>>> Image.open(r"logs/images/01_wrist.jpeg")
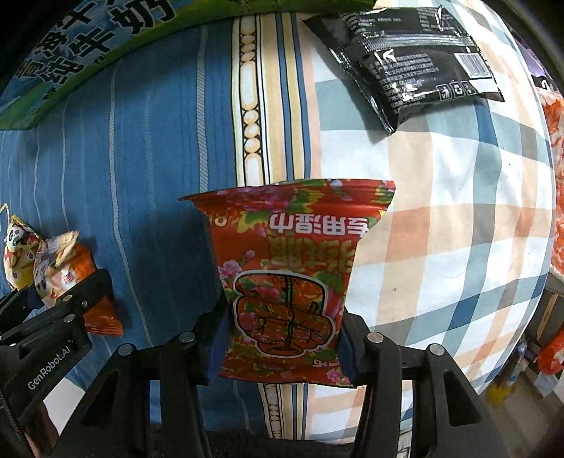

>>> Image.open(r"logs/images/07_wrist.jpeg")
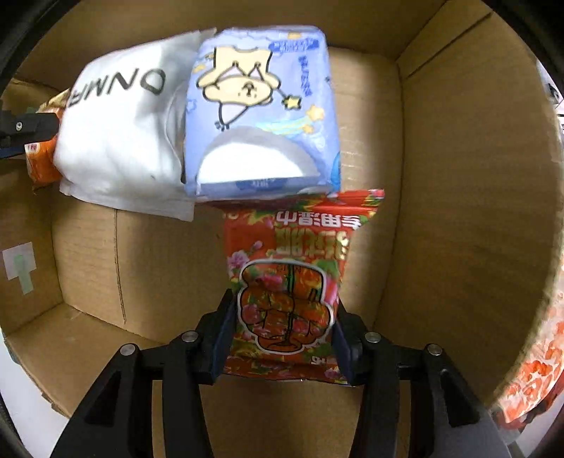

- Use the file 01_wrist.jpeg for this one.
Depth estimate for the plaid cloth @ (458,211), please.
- 0.101 metres
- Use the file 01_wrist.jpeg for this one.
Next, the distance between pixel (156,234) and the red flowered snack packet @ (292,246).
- 0.078 metres
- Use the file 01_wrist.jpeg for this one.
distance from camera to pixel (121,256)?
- 0.111 metres
